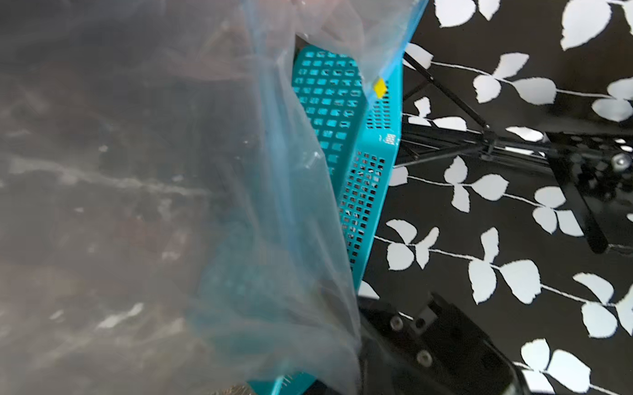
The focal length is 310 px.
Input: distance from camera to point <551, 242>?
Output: 30.9 in
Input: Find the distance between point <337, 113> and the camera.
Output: 10.8 in
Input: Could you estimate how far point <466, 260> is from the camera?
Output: 32.6 in
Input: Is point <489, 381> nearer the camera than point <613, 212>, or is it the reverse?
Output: Point <489, 381>
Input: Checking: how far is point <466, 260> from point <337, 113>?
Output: 28.5 in
